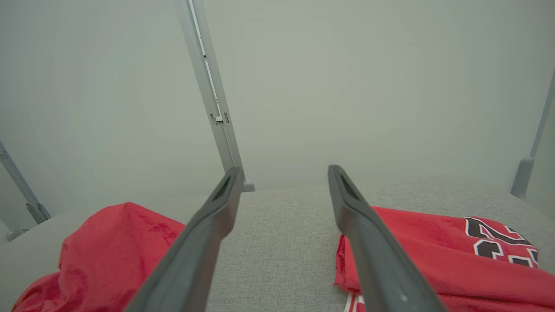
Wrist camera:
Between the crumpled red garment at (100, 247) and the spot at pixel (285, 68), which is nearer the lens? the crumpled red garment at (100, 247)
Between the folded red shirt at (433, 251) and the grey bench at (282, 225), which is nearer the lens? the folded red shirt
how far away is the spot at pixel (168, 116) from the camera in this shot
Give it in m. 0.743 m
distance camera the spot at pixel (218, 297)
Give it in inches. 10.0 in
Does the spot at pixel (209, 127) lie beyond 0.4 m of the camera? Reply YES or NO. YES
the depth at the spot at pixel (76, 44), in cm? 67.7 cm
